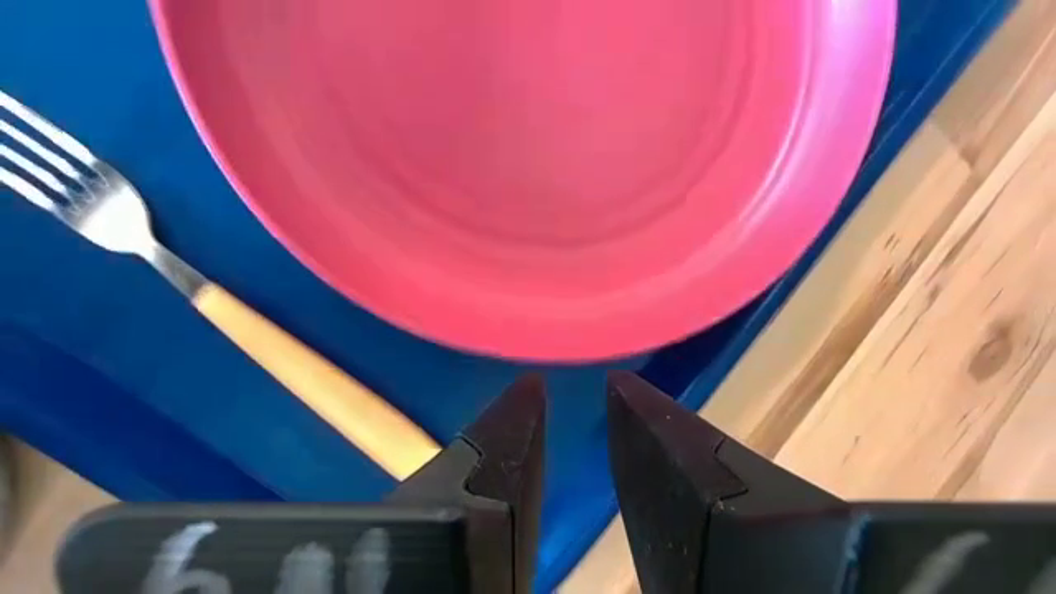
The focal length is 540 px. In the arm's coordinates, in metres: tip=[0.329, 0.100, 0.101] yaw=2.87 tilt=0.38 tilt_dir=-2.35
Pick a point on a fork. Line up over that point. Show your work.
Fork: at (78, 190)
Spot straight below the gripper: (522, 353)
Error right in the picture ≈ -0.149 m
Error up in the picture ≈ 0.056 m
Picture right, in the arm's axes = (cos(yaw), sin(yaw)) = (cos(2.87), sin(2.87)) = (-0.963, 0.268)
Picture up, in the arm's axes = (-sin(yaw), cos(yaw)) = (-0.268, -0.963)
Move = error right × picture right + error up × picture up = -0.149 × (-0.963, 0.268) + 0.056 × (-0.268, -0.963) = (0.128, -0.094) m
New position = tip + move = (0.329, 0.100) + (0.128, -0.094) = (0.457, 0.006) m
Distance to move = √(0.128² + (-0.094)²) = 0.159 m
Lined up already (within 0.02 m)? 0.159 ≥ 0.02, so no
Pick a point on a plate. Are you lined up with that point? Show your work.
Plate: at (551, 170)
Spot straight below the gripper: (522, 353)
Error right in the picture ≈ 0.015 m
Error up in the picture ≈ 0.066 m
Picture right, in the arm's axes = (cos(yaw), sin(yaw)) = (cos(2.87), sin(2.87)) = (-0.963, 0.268)
Picture up, in the arm's axes = (-sin(yaw), cos(yaw)) = (-0.268, -0.963)
Move = error right × picture right + error up × picture up = 0.015 × (-0.963, 0.268) + 0.066 × (-0.268, -0.963) = (-0.032, -0.060) m
New position = tip + move = (0.329, 0.100) + (-0.032, -0.060) = (0.297, 0.040) m
Distance to move = √((-0.032)² + (-0.060)²) = 0.068 m
Lined up (within 0.02 m)? 0.068 ≥ 0.02, so no
